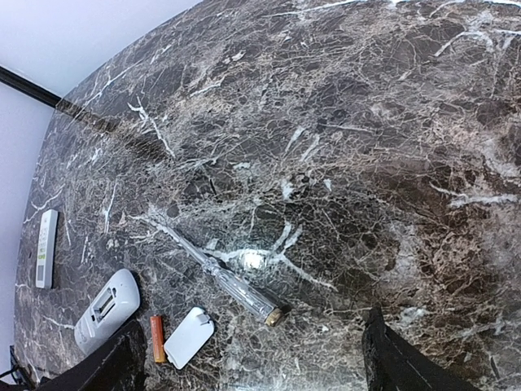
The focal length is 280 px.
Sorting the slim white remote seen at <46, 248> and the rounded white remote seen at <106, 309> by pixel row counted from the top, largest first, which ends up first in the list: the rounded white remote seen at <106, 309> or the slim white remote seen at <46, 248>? the rounded white remote
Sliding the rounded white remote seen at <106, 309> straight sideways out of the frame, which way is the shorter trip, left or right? left
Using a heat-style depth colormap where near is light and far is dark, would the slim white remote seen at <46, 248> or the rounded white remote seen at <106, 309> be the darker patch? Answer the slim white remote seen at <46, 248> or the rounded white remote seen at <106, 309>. the slim white remote
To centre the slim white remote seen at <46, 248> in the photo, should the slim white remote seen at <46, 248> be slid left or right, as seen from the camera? right
